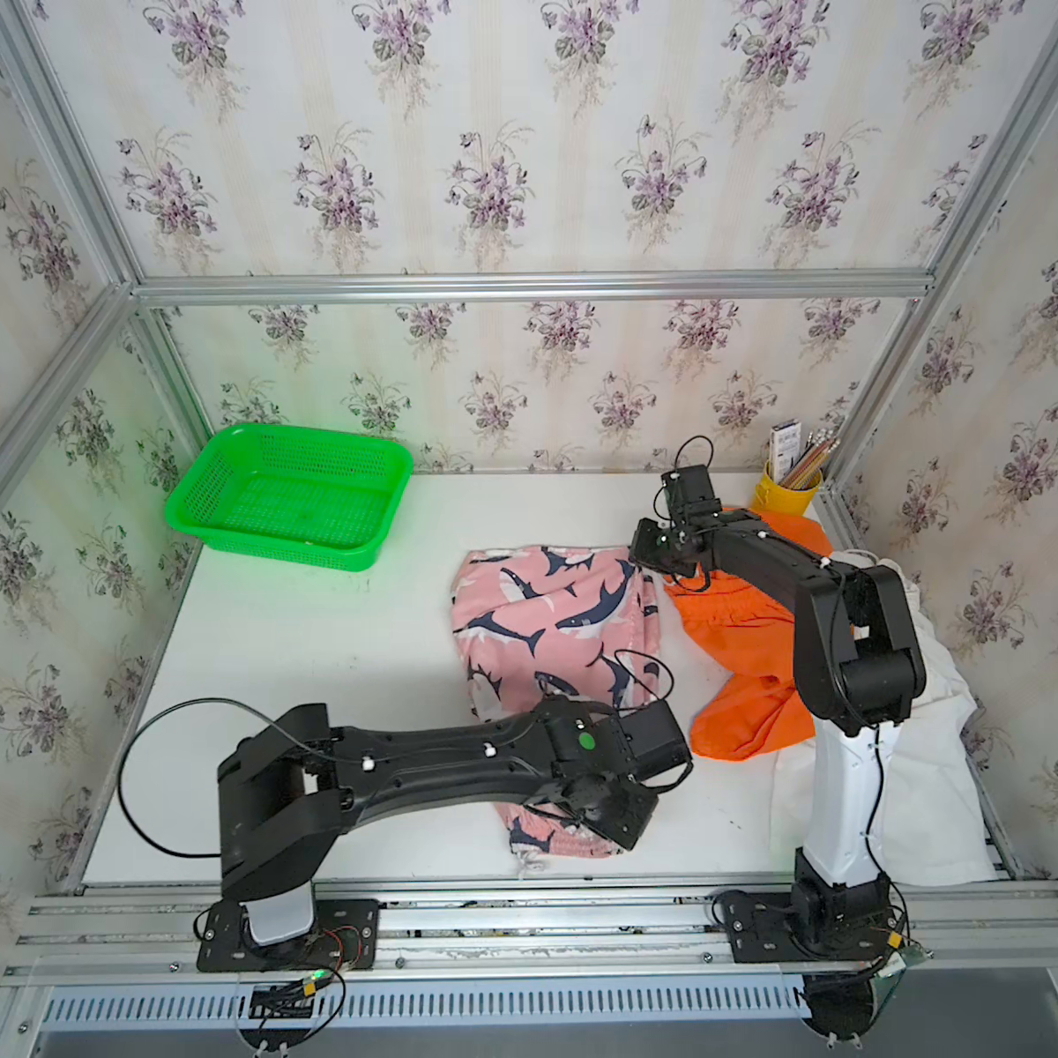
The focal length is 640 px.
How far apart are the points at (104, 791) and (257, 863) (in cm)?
61.6
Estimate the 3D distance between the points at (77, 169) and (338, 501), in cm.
59.3
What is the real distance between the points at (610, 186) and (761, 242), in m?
0.246
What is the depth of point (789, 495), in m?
1.098
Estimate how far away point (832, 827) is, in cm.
63.0
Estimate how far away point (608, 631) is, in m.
0.991
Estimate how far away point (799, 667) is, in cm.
60.1
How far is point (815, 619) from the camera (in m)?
0.566
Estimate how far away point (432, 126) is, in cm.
83.4
